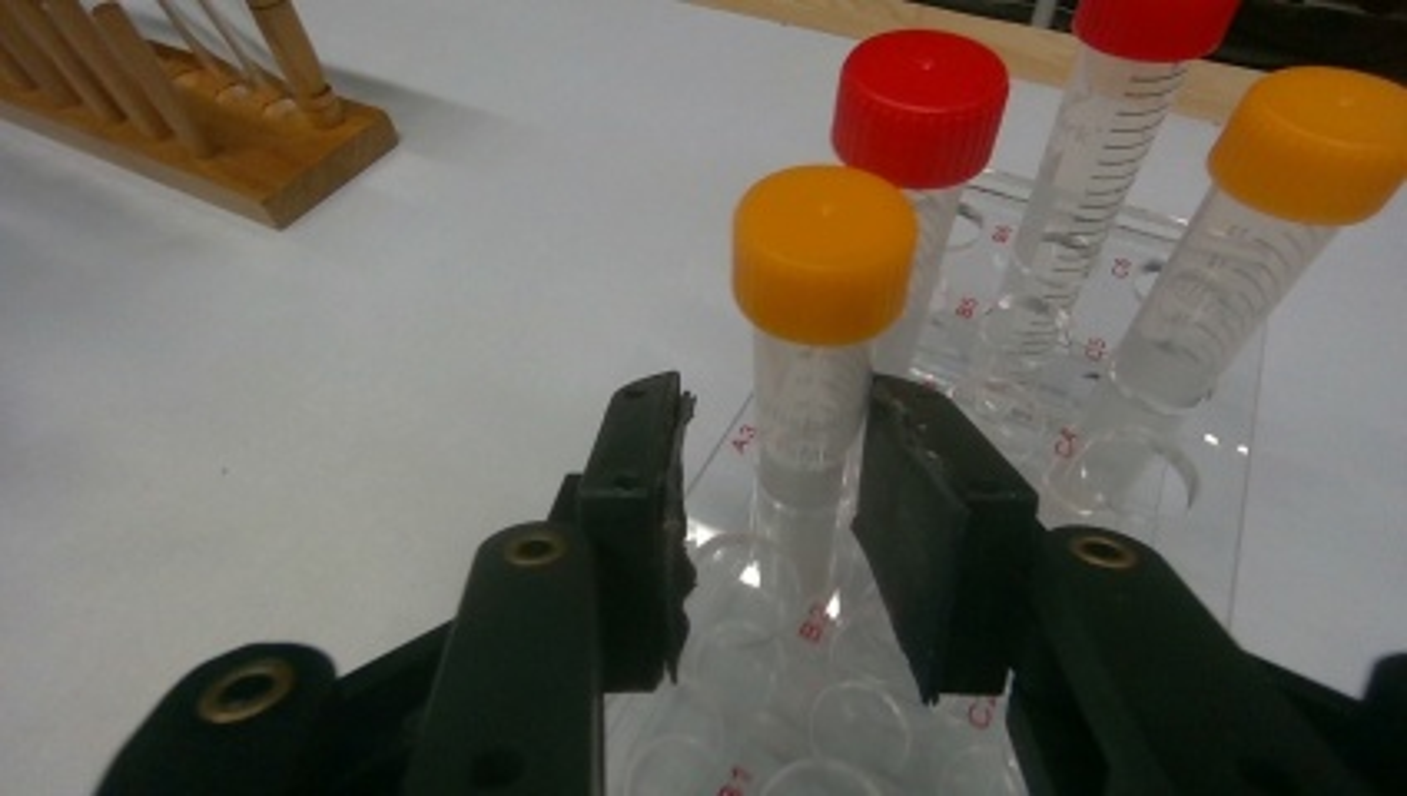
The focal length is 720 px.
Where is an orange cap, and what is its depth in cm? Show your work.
Location: (824, 220)
Opposite edges: (824, 167), (824, 343)
Span in the image = 343 - 167 = 176 px
Physical span ≈ 2.1 cm
Distance = focal length × physical span / span in the image = 720 × 2.1 / 176 = 8.6 cm
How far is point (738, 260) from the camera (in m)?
0.083
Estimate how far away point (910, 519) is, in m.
0.081
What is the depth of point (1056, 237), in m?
0.138
